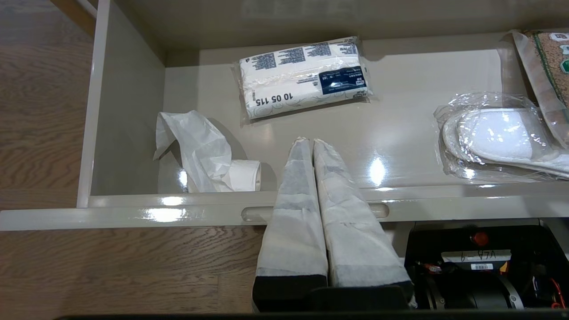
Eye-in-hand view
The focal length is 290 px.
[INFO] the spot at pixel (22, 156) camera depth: 0.91 metres
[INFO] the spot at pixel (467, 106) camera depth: 0.45 metres
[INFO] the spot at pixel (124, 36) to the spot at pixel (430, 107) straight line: 0.47 metres
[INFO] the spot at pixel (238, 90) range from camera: 0.49 metres
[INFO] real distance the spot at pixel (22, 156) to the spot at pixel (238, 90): 0.88 metres
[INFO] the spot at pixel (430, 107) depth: 0.47 metres
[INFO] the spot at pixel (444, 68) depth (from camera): 0.48 metres
